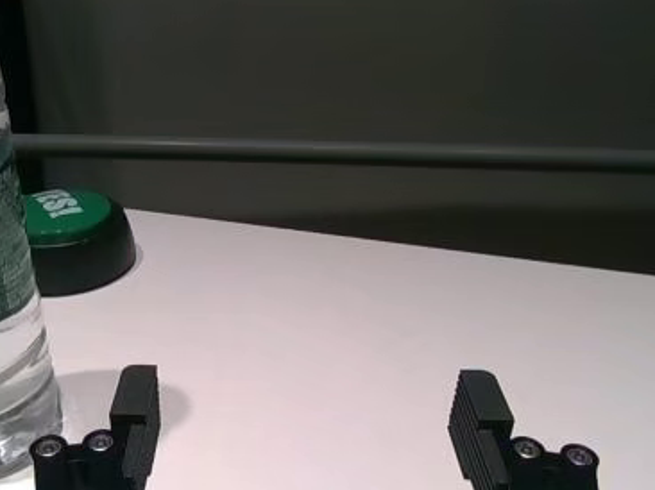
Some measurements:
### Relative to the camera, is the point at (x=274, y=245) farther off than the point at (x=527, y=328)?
yep

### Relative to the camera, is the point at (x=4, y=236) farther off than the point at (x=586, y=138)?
nope

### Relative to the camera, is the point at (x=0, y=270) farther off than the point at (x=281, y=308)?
nope

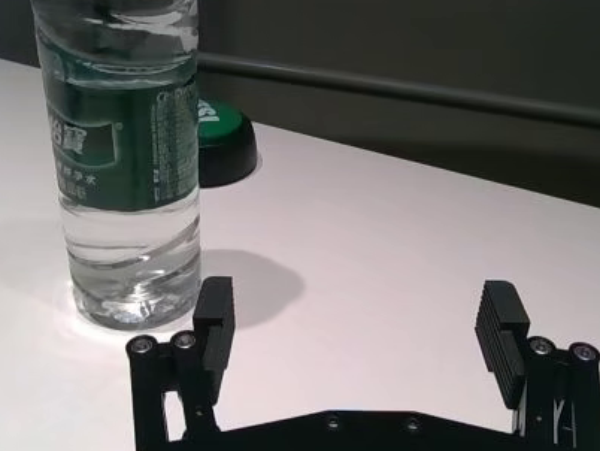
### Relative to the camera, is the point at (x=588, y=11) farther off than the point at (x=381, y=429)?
yep

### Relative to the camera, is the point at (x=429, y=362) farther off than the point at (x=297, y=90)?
nope

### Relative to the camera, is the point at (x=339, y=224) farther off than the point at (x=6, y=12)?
nope

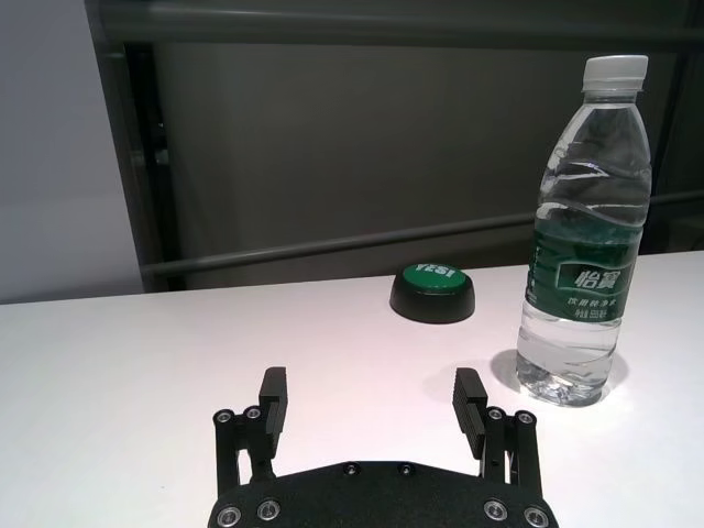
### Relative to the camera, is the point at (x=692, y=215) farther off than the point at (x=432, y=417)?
yep

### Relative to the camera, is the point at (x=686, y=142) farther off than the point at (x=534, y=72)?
yep

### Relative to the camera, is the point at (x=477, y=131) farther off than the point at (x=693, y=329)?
yep

